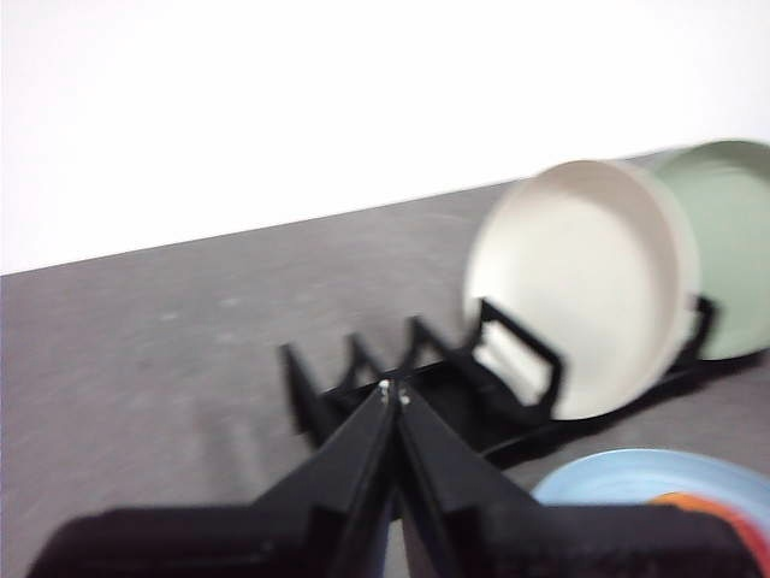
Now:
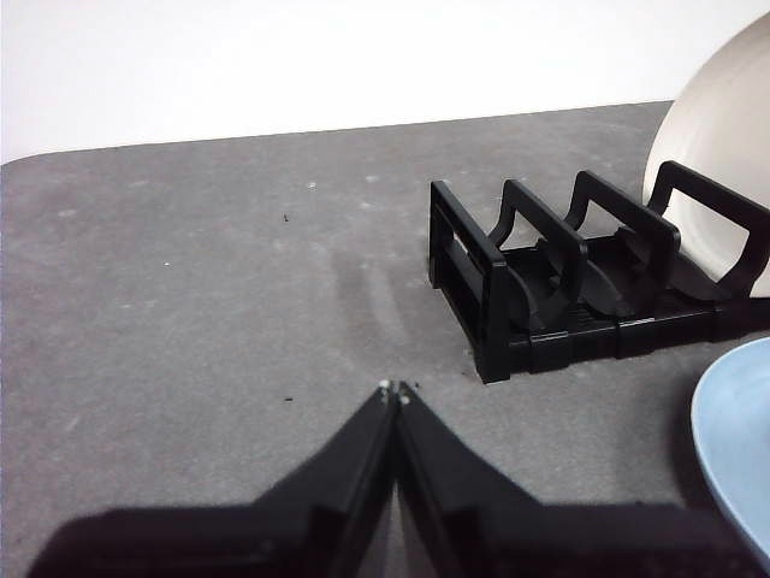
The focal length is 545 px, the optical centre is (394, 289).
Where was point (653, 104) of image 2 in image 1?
[484, 189]
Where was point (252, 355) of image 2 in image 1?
hidden
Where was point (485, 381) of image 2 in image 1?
hidden
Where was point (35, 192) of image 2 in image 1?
out of view
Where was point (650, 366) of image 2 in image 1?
hidden
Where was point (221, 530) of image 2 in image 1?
on the gripper
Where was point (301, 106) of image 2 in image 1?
[152, 222]
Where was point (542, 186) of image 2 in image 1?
[390, 295]
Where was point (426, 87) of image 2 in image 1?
[277, 192]
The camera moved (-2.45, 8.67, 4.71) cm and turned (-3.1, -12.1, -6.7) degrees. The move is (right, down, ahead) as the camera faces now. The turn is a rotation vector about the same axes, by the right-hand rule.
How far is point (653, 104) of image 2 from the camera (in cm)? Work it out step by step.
Match in image 1: (484, 189)
Lens distortion: small
With the camera's turn undone = (484, 189) rotated by (3.1, 12.1, 6.7) degrees = (624, 170)
Parallax in y = 170 - 104 = 66 px
Pixels from centre = 170 - 289 = -119 px
Depth = (focal length * move down - pixels from centre * move ahead) / parallax = (545 * 8.67 - (-119) * 4.71) / 66 = (4725.15 - (-560.49)) / 66 = 5285.64 / 66 = 80.1 cm
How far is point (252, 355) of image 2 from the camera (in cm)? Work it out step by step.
Match in image 1: hidden, so can't triangulate
Estimated depth ≈ 33.5 cm
